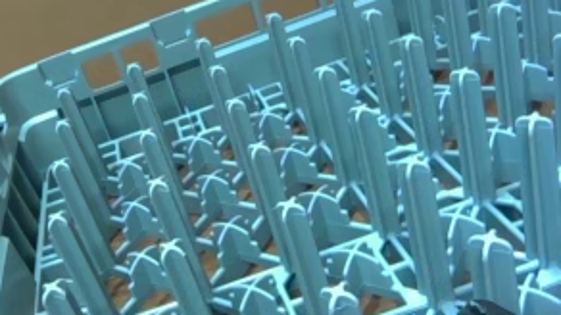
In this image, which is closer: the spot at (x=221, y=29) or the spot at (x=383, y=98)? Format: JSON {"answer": "spot at (x=383, y=98)"}
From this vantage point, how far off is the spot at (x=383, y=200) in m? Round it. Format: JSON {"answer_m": 0.35}
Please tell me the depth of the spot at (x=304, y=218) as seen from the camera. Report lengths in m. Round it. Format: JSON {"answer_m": 0.27}
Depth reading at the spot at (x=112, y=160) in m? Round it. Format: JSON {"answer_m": 0.49}
